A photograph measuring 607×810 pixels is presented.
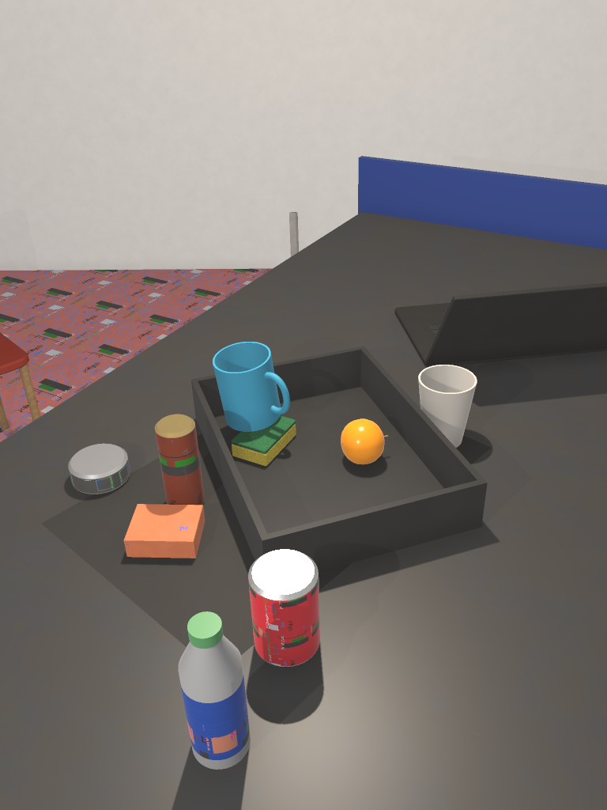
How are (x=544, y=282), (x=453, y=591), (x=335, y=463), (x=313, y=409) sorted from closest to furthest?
1. (x=453, y=591)
2. (x=335, y=463)
3. (x=313, y=409)
4. (x=544, y=282)

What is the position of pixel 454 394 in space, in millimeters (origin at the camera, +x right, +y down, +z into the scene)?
(218, -15, 1074)

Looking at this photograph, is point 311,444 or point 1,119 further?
point 1,119

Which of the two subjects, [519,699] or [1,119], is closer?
[519,699]

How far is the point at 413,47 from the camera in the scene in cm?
353.7

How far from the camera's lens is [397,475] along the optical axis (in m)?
1.09

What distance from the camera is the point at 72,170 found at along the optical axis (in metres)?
3.93

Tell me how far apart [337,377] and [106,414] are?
1.297ft

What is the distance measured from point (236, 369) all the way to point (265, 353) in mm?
61

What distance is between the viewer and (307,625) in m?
0.79

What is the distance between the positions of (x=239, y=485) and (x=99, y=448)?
0.876 feet

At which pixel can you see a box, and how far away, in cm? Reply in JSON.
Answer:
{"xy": [165, 531], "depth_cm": 96.0}

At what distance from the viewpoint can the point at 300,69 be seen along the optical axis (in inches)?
142.22

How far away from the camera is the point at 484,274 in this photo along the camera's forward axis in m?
1.71

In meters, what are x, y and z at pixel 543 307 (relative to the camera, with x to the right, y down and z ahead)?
(0.389, -0.158, 1.213)

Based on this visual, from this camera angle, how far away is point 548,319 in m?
1.26

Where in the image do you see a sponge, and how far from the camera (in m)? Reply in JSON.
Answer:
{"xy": [264, 441], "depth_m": 1.118}

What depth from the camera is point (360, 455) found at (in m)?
1.08

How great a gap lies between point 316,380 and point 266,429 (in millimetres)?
165
